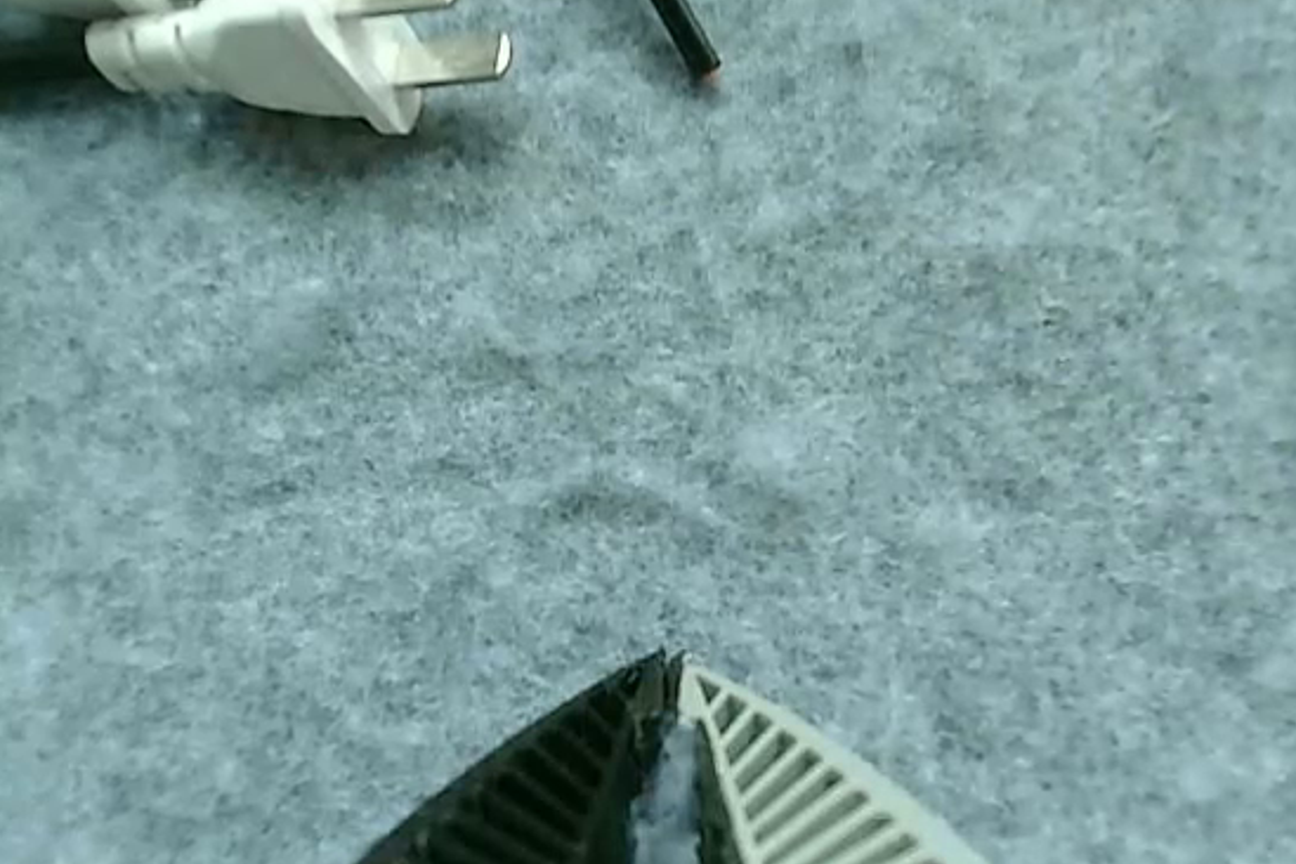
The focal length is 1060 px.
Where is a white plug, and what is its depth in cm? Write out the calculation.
Position in the image: (308, 41)
Endpoints: (88, 51), (511, 51)
Apparent size = 511 − 88 = 423 px
Real size ≈ 5.4 cm
Depth = focal length × real size ÷ apparent size = 1060 × 5.4 ÷ 423 = 13.5 cm
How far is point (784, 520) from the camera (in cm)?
14.3
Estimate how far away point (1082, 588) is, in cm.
14.0
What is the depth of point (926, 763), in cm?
13.9
